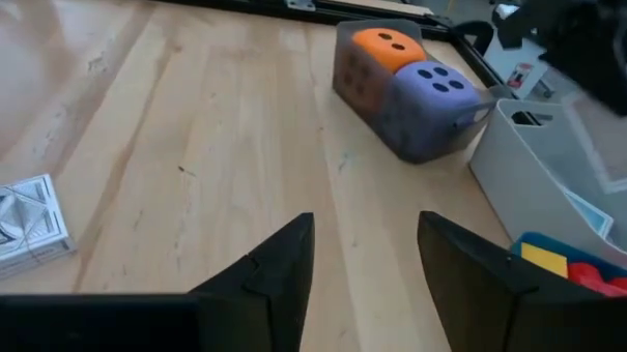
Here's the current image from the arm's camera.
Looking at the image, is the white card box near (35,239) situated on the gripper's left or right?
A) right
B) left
B)
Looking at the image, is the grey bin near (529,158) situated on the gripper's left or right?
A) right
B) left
A)
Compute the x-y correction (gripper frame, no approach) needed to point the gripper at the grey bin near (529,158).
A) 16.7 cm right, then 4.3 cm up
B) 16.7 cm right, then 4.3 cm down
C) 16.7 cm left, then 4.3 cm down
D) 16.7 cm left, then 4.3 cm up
B)
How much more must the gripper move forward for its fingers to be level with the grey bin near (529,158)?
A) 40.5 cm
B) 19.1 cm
B)
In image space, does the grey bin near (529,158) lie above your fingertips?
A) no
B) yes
B)
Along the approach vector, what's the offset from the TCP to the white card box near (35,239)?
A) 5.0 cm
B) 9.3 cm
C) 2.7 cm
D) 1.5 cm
B)
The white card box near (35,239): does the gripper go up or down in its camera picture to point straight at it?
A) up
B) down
B)
